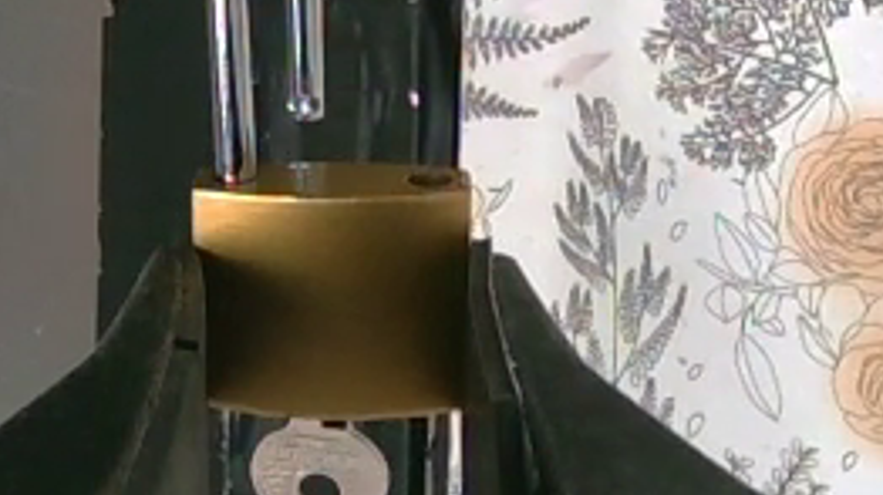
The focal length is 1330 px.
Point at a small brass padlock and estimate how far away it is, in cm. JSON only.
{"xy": [338, 264], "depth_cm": 13.9}
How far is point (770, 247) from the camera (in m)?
0.314
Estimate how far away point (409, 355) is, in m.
0.142
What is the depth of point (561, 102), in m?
0.343
